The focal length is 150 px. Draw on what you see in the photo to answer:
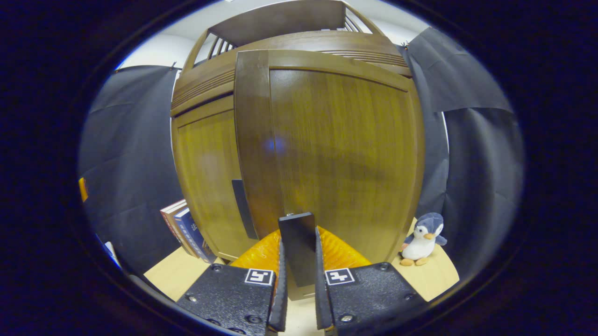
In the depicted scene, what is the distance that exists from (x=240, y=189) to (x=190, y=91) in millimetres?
297

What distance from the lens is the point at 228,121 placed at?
244mm

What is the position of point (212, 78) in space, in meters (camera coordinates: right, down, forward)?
(-0.190, -0.231, 0.223)

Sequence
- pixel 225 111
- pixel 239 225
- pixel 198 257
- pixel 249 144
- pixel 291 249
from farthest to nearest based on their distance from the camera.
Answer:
pixel 198 257 → pixel 239 225 → pixel 225 111 → pixel 249 144 → pixel 291 249

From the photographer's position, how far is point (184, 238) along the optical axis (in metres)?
0.388

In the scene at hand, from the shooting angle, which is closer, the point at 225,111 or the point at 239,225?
the point at 225,111

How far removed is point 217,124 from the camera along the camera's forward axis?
0.249 meters

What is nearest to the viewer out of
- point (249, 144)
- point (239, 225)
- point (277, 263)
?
point (277, 263)

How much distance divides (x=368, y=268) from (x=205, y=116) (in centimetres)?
35.6

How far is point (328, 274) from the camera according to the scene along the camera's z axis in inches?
2.40

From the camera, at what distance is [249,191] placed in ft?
0.459

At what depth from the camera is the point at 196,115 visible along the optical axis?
249 mm

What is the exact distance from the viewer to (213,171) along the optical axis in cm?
27.9

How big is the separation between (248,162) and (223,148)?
0.542 feet

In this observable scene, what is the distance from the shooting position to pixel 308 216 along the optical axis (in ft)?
0.386

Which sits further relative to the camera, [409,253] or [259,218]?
[409,253]

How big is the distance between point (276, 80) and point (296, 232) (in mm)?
168

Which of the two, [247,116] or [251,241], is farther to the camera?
[251,241]

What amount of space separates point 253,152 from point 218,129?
7.04 inches

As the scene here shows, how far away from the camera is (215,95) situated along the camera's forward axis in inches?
8.97

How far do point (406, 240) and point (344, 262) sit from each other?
1.698 feet

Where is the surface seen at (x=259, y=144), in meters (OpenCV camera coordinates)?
(-0.037, -0.029, 0.135)

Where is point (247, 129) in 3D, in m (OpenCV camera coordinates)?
(-0.048, -0.044, 0.127)
